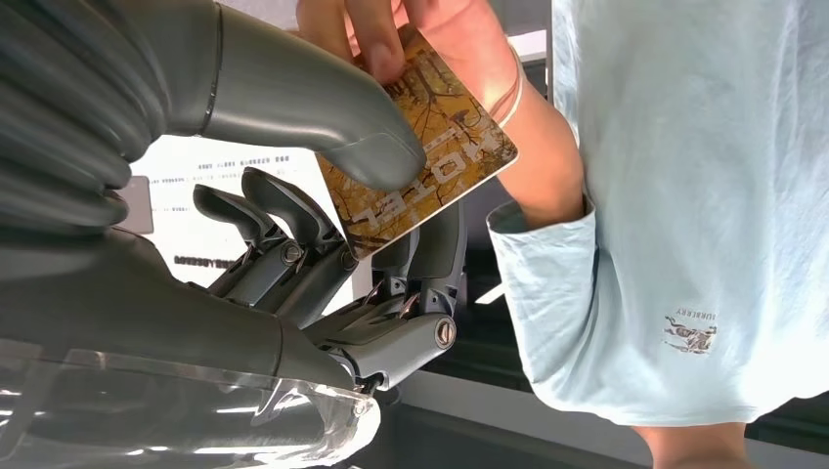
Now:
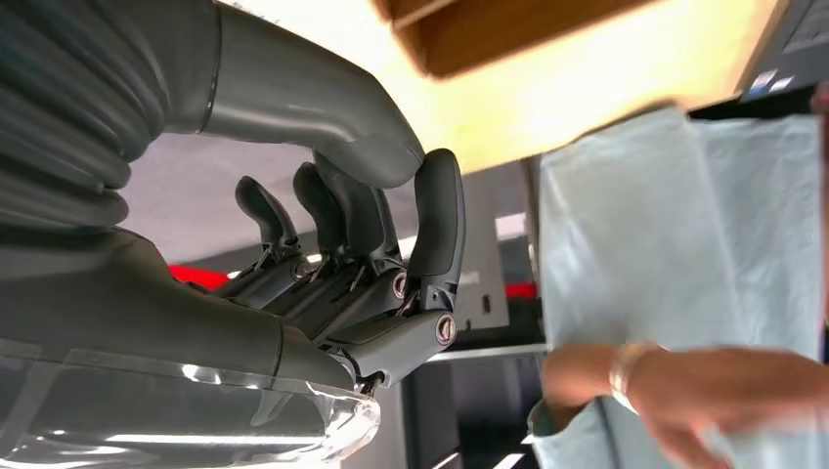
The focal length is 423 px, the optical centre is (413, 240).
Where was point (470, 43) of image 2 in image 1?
out of view
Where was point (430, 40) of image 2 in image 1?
out of view
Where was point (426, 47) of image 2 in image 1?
out of view
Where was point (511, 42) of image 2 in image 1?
out of view
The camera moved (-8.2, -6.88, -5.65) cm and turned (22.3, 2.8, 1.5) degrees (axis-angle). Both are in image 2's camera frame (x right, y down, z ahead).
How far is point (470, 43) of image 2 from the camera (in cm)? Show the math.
In image 1: out of view, so can't triangulate
Depth by eye ≈ 20.8 cm
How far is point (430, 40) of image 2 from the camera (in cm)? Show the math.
In image 1: out of view, so can't triangulate
Depth by eye ≈ 21.9 cm
